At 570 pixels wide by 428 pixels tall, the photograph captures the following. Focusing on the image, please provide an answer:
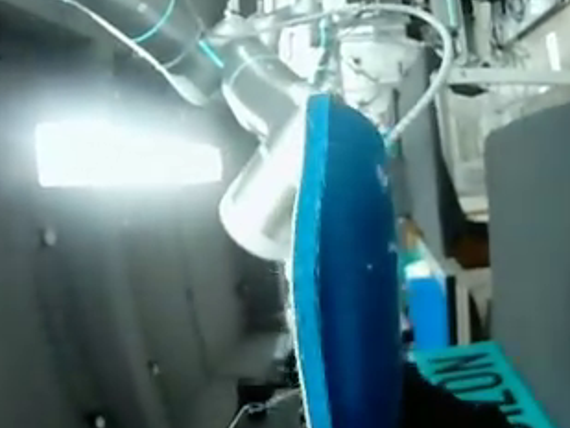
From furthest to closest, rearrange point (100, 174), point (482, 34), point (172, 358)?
point (172, 358)
point (482, 34)
point (100, 174)

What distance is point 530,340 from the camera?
16.68 inches

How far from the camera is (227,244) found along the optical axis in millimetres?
5056

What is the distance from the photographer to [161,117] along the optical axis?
12.350 ft

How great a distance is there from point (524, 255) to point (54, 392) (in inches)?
120.63

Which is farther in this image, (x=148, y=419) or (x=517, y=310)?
(x=148, y=419)

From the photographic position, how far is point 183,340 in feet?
13.096

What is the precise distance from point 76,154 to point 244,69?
176.5 cm

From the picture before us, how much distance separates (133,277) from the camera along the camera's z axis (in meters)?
3.375

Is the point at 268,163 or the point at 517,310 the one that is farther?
the point at 517,310

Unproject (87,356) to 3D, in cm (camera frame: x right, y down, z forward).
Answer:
(-165.5, 109.3, 272.8)

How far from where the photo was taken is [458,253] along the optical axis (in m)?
1.182

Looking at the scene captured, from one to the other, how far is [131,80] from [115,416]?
2973 millimetres

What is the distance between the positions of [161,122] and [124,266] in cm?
145.1

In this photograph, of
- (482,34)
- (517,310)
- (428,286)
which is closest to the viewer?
(517,310)

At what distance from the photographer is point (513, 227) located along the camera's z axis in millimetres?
476

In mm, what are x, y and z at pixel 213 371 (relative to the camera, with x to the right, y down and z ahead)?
(-969, 1936, 4580)

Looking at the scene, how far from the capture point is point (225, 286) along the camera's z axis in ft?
16.247

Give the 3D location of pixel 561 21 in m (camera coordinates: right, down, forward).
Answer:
(1.144, -0.883, 1.234)

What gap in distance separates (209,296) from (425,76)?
12.978 feet

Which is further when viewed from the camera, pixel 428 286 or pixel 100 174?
pixel 100 174

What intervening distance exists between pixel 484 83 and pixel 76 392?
3264mm

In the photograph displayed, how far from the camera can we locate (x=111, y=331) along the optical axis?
9.938ft
